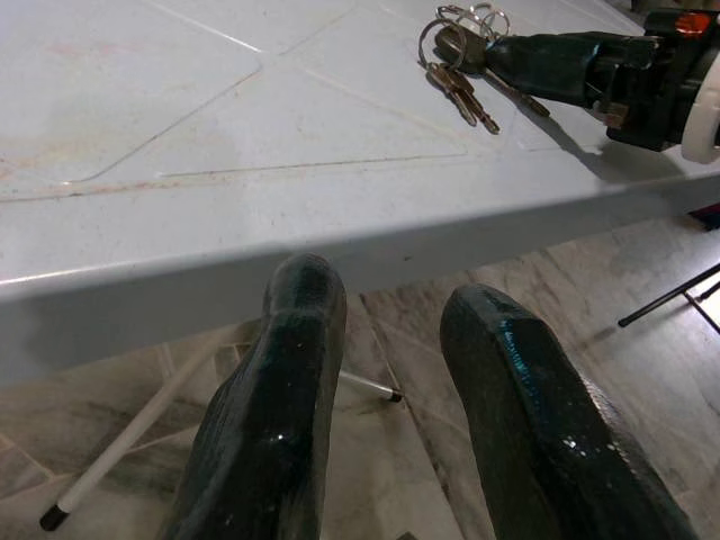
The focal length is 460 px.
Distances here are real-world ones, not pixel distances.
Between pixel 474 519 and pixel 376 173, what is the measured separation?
0.860 m

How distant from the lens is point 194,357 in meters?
0.666

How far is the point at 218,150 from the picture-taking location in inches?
6.09

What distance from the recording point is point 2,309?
10.4 centimetres

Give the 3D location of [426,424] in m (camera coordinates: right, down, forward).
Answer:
(0.125, 0.309, 0.912)

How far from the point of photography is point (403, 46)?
0.252 m

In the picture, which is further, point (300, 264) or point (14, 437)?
point (14, 437)

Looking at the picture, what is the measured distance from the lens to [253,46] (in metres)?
0.202

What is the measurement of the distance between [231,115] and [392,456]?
81.1 centimetres

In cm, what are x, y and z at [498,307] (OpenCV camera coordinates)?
(2.4, 0.7, 8.1)

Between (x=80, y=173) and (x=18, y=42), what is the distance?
2.61 inches

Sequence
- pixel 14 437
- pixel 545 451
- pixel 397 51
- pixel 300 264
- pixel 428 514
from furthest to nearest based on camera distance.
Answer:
pixel 428 514
pixel 14 437
pixel 397 51
pixel 300 264
pixel 545 451

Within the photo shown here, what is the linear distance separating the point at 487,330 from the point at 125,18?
0.195 m

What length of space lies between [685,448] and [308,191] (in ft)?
4.298

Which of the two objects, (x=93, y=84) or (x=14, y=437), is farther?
(x=14, y=437)

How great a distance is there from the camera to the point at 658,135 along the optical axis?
0.710 ft

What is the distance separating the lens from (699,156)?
21.0 centimetres

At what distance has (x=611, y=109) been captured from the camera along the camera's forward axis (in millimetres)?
222

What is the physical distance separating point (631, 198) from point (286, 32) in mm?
195

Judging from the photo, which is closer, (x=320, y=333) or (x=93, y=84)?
(x=320, y=333)

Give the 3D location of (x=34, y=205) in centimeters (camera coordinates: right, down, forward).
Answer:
(-8.8, -1.7, 12.1)

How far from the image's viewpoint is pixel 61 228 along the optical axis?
0.119 m

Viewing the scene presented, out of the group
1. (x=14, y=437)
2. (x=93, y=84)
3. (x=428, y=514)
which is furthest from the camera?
(x=428, y=514)
